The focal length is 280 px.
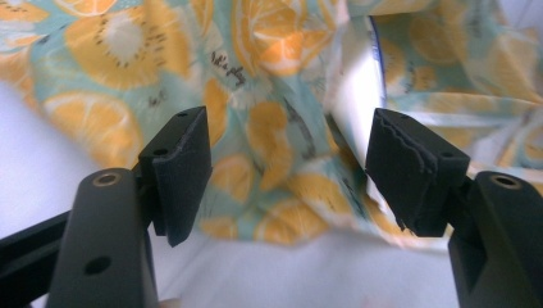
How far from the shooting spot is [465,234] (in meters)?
0.07

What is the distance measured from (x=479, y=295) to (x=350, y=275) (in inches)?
3.87

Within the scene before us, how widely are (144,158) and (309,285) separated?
114 mm

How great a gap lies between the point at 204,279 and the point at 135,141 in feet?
0.27

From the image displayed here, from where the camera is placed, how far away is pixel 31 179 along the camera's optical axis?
145 millimetres

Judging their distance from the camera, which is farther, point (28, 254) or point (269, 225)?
point (269, 225)

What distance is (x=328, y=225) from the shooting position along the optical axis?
0.16 metres

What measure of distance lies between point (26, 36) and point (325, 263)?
0.712 ft

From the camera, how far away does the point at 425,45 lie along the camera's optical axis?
22.1 centimetres

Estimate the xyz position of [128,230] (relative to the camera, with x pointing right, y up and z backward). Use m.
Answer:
(-0.030, -0.016, -0.057)

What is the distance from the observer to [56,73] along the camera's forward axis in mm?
155

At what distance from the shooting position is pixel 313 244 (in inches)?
6.20

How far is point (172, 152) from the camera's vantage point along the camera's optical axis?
8.1 centimetres

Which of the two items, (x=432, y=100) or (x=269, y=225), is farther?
(x=432, y=100)

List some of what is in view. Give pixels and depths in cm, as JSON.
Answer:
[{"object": "cloth", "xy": [269, 128], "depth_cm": 17.0}]

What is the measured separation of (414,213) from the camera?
0.09 m

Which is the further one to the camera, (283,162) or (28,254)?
(283,162)

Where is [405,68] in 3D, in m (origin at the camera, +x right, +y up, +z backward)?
(0.105, 0.067, -0.217)
